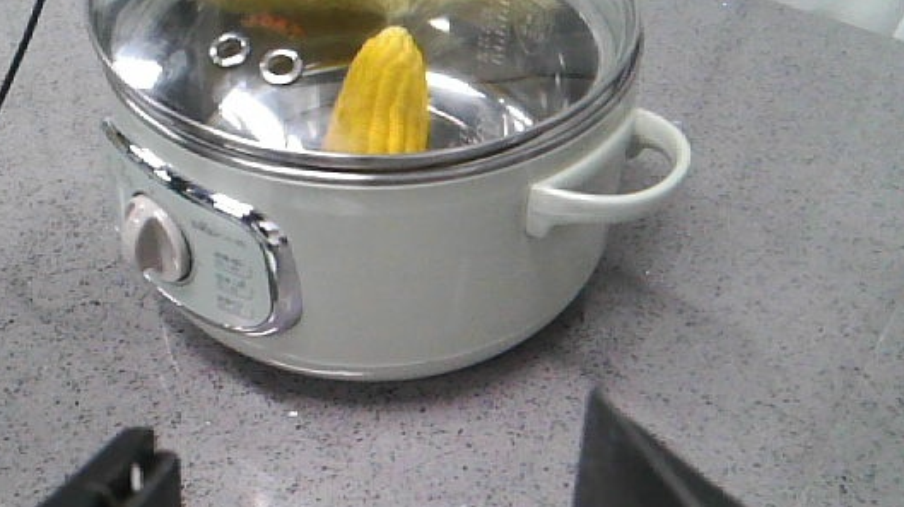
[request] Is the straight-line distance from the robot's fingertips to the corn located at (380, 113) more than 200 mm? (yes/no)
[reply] Yes.
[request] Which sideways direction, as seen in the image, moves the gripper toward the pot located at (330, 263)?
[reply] left
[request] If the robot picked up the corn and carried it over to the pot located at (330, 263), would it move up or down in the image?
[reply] down
